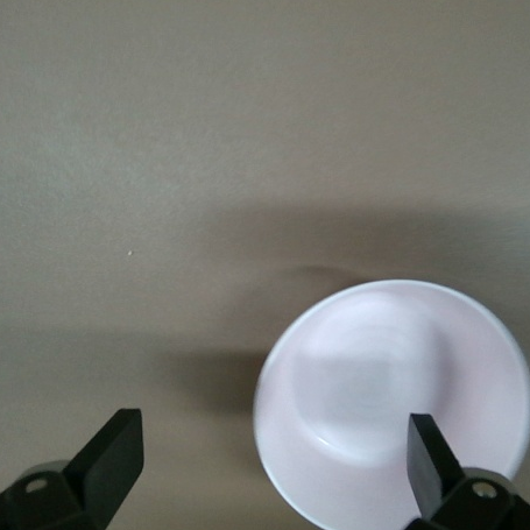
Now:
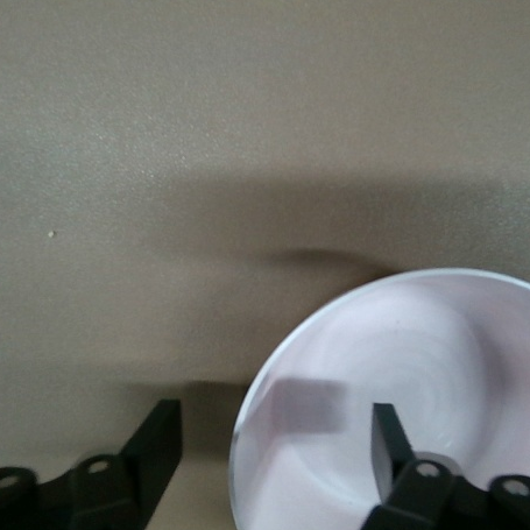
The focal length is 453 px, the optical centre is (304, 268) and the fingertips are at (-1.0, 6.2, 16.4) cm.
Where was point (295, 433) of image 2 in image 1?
[299, 398]
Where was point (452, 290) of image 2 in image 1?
[412, 296]
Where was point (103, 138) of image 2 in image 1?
[168, 186]
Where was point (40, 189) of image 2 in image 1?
[123, 222]
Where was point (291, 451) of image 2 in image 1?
[296, 412]
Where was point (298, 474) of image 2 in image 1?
[301, 429]
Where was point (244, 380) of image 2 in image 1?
[261, 353]
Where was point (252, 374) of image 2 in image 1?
[267, 350]
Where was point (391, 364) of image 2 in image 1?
[370, 349]
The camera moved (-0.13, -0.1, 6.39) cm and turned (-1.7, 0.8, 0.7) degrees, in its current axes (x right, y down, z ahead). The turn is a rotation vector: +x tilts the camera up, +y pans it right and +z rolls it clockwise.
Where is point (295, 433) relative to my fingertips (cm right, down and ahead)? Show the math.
In image 1: (299, 398)
Lens distortion: small
With the camera's turn undone = (299, 398) rotated by (1.7, -0.8, -0.7) degrees = (294, 384)
Disparity in y = 384 - 433 = -49 px
Pixels from centre = 384 - 268 = 116 px
Depth = (focal length · move down - pixels from centre · move ahead) / disparity = (453 · (-0.1) - 116 · 6.39) / (-49) = (-45.3 - 741.24) / (-49) = -786.54 / (-49) = 16.1 cm
Right of the camera = (x - centre x) · depth / focal length = (295 - 304) · 16.1 / 453 = -0.3 cm
Down from the camera = (y - centre y) · depth / focal length = (433 - 268) · 16.1 / 453 = 5.9 cm
From the fingertips = (right, down, depth) - fingertips = (-0.3, 5.9, 16.1) - (-1.0, 6.2, 16.4) = (0.7, -0.3, -0.3) cm
Is that point where the fingertips would close? yes
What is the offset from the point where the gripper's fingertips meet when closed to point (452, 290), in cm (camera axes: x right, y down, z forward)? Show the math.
In image 1: (412, 296)
Lens distortion: small
With the camera's turn undone = (412, 296) rotated by (1.7, -0.8, -0.7) degrees = (405, 281)
Disparity in x = 405 - 452 = -47 px
Pixels from centre = 405 - 304 = 101 px
Depth = (focal length · move right - pixels from centre · move ahead) / disparity = (453 · (-0.13) - 101 · 6.39) / (-47) = (-58.89 - 645.39) / (-47) = -704.28 / (-47) = 15.0 cm
Right of the camera = (x - centre x) · depth / focal length = (452 - 304) · 15.0 / 453 = 4.9 cm
Down from the camera = (y - centre y) · depth / focal length = (290 - 268) · 15.0 / 453 = 0.7 cm
From the fingertips = (right, down, depth) - fingertips = (4.9, 0.7, 15.0) - (-1.0, 6.2, 16.4) = (5.9, -5.5, -1.4) cm
Is that point where the fingertips would close? no
